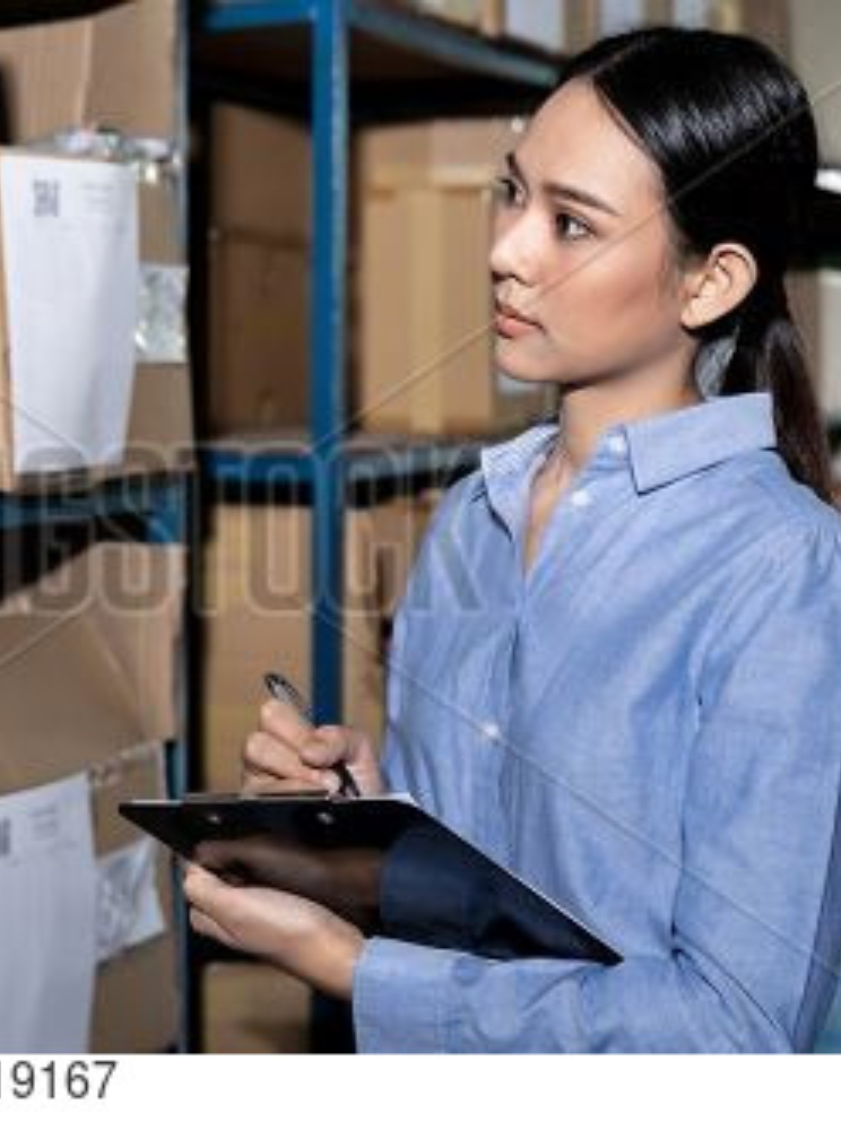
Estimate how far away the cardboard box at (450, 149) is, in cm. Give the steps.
Endpoints: (355, 151), (512, 146)
True size ~ 24.8 cm
Size in pixels = sqrt((512 - 355)**2 + (151 - 146)**2) = 157 px
Focal length ~ 1870 px
Depth = focal length * true size / size in pixels = 1870 * 24.8 / 157 = 295.4 cm
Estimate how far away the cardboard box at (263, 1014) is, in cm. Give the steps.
Endpoints: (204, 1007), (310, 1007)
True size ~ 14.4 cm
Size in pixels = 310 - 204 = 106 px
Depth = focal length * true size / size in pixels = 1870 * 14.4 / 106 = 254.0 cm
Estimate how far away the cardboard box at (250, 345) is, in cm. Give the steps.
Endpoints: (258, 235), (256, 433)
True size ~ 31.0 cm
Size in pixels = sqrt((258 - 256)**2 + (433 - 235)**2) = 198 px
Depth = focal length * true size / size in pixels = 1870 * 31.0 / 198 = 292.8 cm
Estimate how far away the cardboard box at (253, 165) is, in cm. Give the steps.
Endpoints: (260, 111), (260, 236)
True size ~ 19.4 cm
Size in pixels = 236 - 111 = 125 px
Depth = focal length * true size / size in pixels = 1870 * 19.4 / 125 = 290.2 cm
